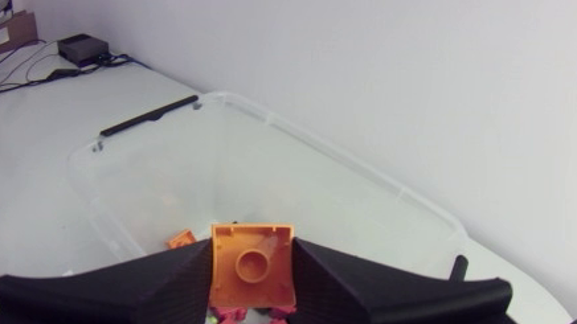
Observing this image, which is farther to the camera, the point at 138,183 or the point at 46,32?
the point at 46,32

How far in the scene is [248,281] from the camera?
101 millimetres

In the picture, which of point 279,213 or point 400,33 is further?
point 400,33

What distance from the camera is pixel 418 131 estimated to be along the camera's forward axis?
45.7 centimetres

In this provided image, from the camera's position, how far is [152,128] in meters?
0.25

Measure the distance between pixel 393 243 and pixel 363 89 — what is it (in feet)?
0.99

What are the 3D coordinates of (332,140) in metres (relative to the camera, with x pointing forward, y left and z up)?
(0.558, -0.083, 0.039)

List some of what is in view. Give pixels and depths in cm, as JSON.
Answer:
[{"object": "container", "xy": [282, 123], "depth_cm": 28.2}, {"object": "orange brick", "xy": [252, 266], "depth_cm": 10.4}]

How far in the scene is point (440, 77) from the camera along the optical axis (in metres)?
0.40

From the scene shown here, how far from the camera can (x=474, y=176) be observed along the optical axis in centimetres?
42.8

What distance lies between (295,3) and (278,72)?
13.9 centimetres

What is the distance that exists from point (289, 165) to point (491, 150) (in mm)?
337

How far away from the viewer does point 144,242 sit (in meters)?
0.29

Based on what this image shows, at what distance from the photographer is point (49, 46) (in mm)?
882

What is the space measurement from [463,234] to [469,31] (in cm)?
30.7

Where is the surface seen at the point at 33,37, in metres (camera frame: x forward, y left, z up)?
(1.354, 1.684, 0.868)

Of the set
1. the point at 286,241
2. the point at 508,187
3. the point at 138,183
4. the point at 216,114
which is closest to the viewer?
the point at 286,241

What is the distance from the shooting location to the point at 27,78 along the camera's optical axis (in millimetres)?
641
